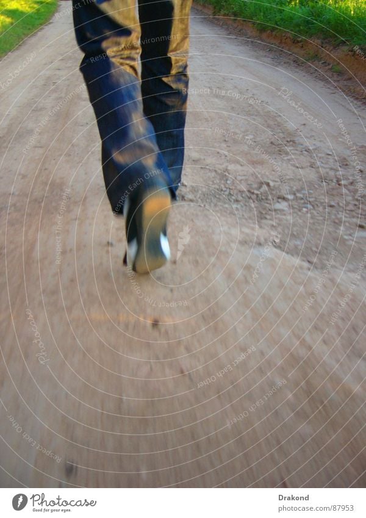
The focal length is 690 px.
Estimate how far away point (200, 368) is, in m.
1.921
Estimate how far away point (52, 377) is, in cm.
190.9
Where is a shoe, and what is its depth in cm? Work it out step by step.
Position in the image: (147, 226)
Edges: (144, 273), (150, 179)
Apparent size = sqrt((150 - 144)^2 + (273 - 179)^2) = 94 px
Actual size ≈ 27.0 cm
Depth = focal length * actual size / apparent size = 690 * 27.0 / 94 = 198.2 cm
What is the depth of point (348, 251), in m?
2.507
